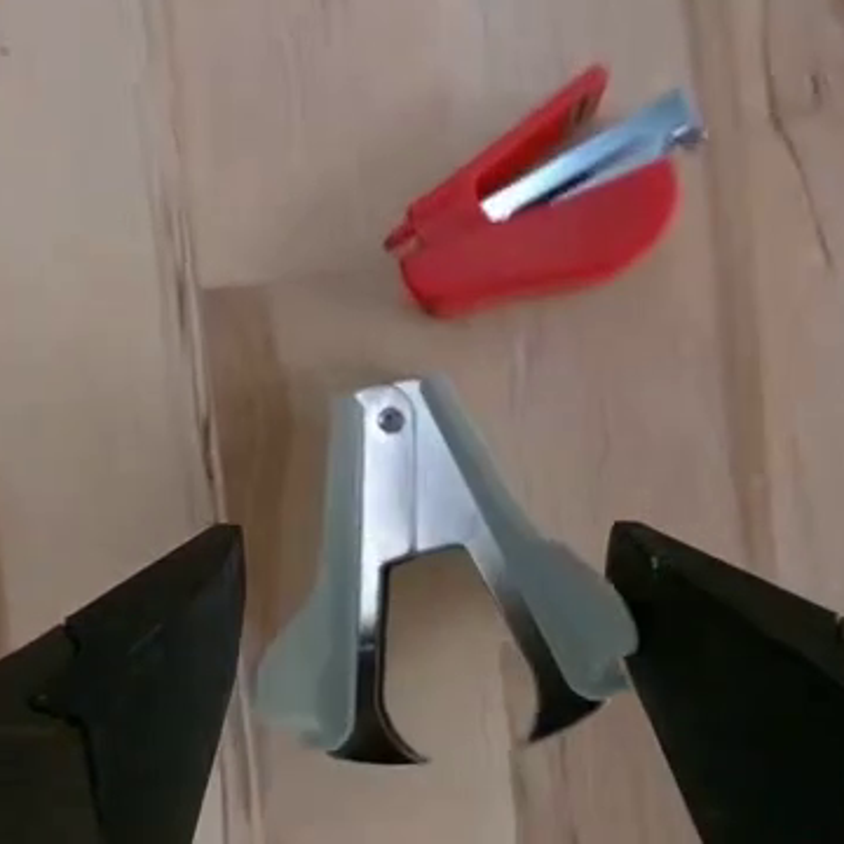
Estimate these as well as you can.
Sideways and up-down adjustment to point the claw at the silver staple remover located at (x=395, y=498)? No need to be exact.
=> left 1cm and up 1cm
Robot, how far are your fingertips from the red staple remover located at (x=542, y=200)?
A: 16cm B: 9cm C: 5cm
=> C
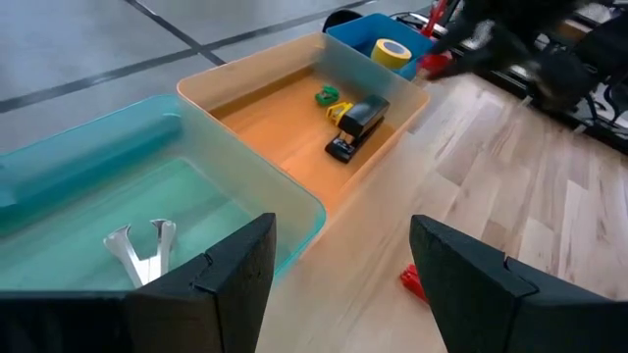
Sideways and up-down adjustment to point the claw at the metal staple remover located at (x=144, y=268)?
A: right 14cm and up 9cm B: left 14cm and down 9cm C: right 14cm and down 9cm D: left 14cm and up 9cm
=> B
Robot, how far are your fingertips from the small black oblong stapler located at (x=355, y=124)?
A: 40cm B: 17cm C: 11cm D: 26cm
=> D
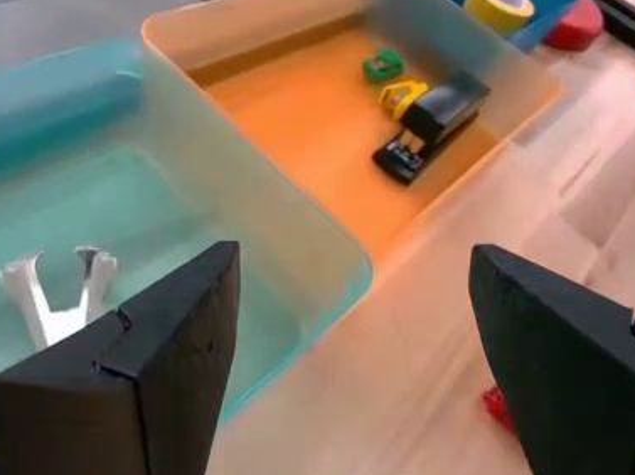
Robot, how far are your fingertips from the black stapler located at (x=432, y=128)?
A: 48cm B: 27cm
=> B
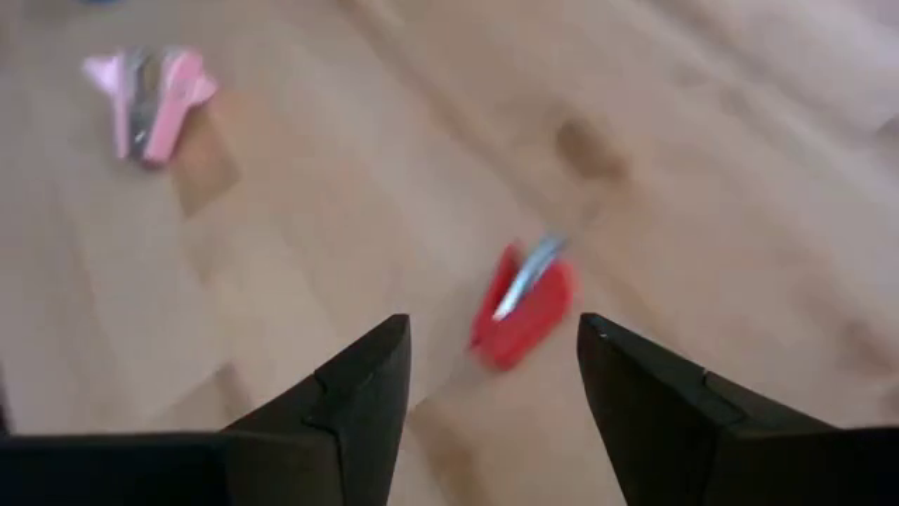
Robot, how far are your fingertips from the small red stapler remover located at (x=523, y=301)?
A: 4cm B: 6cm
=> A
